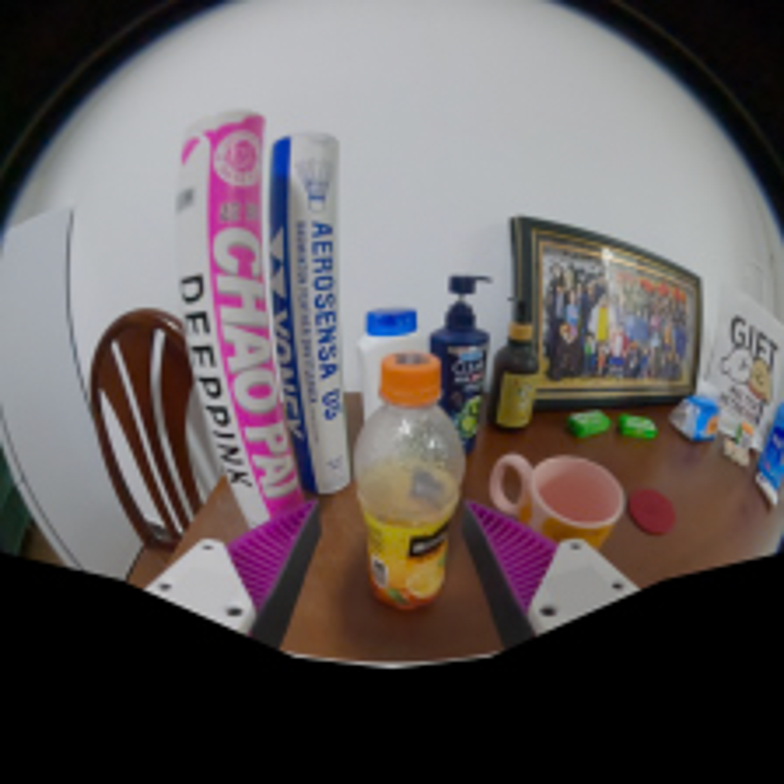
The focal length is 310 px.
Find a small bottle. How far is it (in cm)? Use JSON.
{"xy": [411, 460], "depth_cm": 15.5}
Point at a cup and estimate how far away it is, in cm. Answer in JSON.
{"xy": [565, 495], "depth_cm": 26.2}
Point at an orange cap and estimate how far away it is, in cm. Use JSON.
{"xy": [411, 376], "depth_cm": 14.8}
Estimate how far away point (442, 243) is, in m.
0.504
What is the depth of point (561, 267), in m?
0.472
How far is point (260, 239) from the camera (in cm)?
18.2
